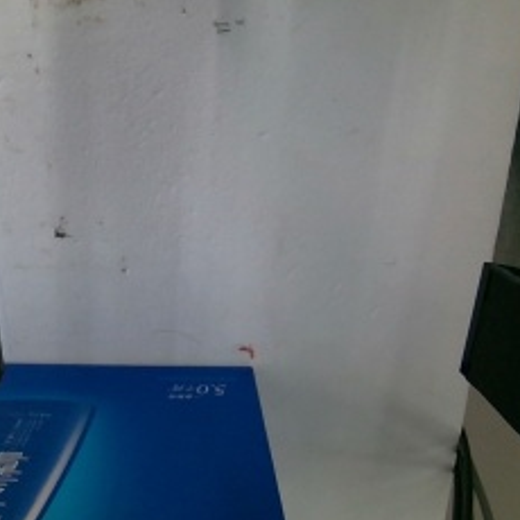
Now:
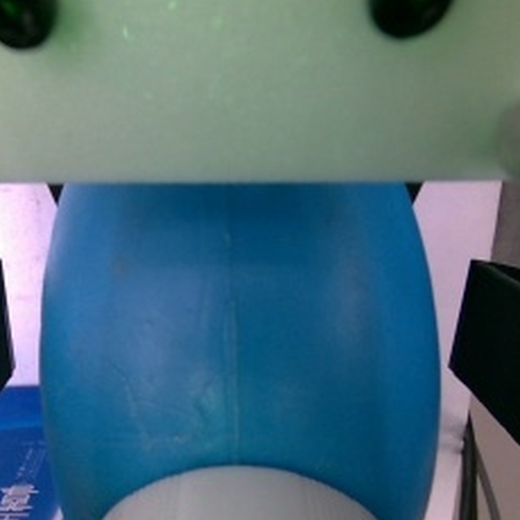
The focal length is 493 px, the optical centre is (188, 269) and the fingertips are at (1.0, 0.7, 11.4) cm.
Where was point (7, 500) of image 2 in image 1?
out of view
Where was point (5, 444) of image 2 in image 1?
out of view
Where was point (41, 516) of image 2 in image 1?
[32, 481]
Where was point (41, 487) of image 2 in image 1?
[31, 454]
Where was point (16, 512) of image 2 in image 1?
[4, 477]
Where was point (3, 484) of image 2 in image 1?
out of view
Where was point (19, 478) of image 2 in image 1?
[7, 445]
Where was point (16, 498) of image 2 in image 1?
[4, 464]
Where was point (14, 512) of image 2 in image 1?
[2, 476]
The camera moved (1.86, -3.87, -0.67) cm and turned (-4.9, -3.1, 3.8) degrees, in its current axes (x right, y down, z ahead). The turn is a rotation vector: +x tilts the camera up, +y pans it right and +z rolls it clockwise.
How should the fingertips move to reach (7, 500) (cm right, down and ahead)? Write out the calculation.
Match in image 1: out of view, so can't triangulate
Depth ≈ 24.0 cm
Right of the camera ≈ -8.9 cm
Down from the camera ≈ 11.4 cm
From the fingertips = (right, down, depth) - fingertips = (-8.9, 11.4, 24.0) - (1.0, 0.7, 11.4) = (-9.9, 10.7, 12.6) cm
Between the fingers? no
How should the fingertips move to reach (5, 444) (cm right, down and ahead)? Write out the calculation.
Match in image 1: out of view, so can't triangulate
Depth ≈ 27.7 cm
Right of the camera = (x - centre x) · depth / focal length = (5 - 188) · 27.7 / 493 = -10.3 cm
Down from the camera = (y - centre y) · depth / focal length = (444 - 269) · 27.7 / 493 = 9.8 cm
From the fingertips = (right, down, depth) - fingertips = (-10.3, 9.8, 27.7) - (1.0, 0.7, 11.4) = (-11.3, 9.1, 16.3) cm
Between the fingers? no
